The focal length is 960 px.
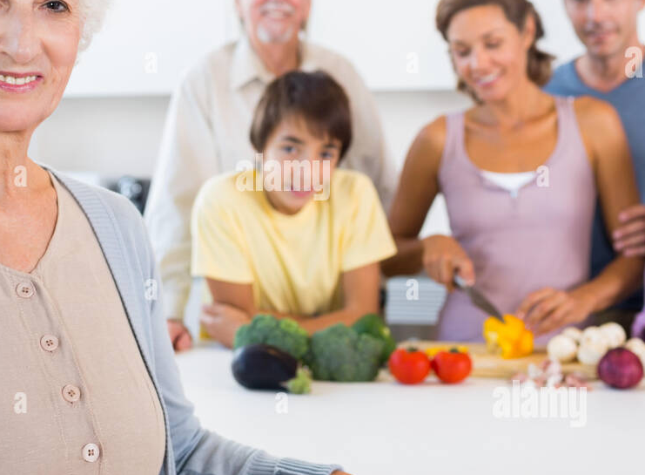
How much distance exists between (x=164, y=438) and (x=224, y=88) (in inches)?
51.7

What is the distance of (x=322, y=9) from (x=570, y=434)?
2194mm

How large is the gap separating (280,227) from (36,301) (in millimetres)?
961

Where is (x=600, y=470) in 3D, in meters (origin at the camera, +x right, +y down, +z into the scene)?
(0.30, 0.25, 1.05)

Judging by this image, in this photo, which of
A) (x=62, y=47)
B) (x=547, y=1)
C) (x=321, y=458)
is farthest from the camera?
(x=547, y=1)

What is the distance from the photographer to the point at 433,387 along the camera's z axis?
1464 mm

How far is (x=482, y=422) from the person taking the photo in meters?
1.25

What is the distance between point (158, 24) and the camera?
10.5ft

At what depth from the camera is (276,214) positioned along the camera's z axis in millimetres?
1781

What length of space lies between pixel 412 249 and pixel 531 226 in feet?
0.75

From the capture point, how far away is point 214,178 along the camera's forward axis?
1849 mm

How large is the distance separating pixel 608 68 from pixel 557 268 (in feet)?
1.52

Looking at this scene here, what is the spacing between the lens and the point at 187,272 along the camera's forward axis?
6.46 ft

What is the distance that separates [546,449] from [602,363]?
350mm

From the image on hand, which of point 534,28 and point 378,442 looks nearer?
point 378,442

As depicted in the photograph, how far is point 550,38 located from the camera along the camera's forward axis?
9.91 ft

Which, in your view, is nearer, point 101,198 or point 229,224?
point 101,198

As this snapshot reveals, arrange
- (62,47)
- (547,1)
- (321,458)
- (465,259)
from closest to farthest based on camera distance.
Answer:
(62,47) → (321,458) → (465,259) → (547,1)

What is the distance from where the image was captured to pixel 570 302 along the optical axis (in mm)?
1720

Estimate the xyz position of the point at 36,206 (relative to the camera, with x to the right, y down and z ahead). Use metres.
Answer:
(-0.28, -0.03, 0.91)

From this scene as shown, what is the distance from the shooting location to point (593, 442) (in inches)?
45.0

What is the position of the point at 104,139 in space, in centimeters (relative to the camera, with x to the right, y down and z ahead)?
(-82, -37, 359)

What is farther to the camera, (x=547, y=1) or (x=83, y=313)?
(x=547, y=1)
